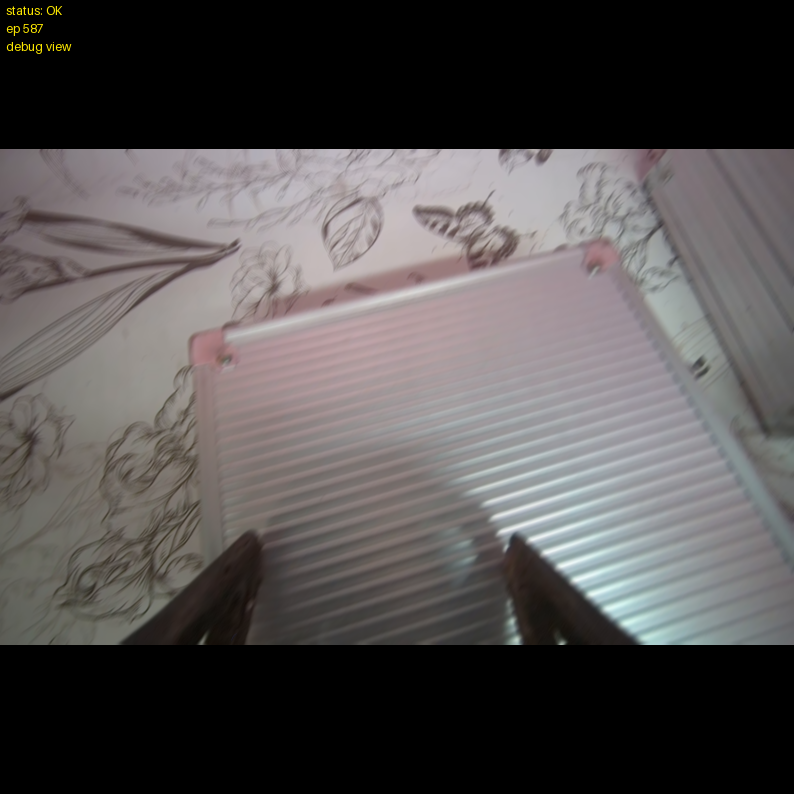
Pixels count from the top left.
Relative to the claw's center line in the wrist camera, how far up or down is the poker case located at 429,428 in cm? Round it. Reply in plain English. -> Roughly 2 centimetres up.
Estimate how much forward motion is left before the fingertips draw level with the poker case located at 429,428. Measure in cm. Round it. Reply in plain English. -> Approx. 4 centimetres.
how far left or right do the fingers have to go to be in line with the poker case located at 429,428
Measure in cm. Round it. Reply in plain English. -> Approximately 2 centimetres right.
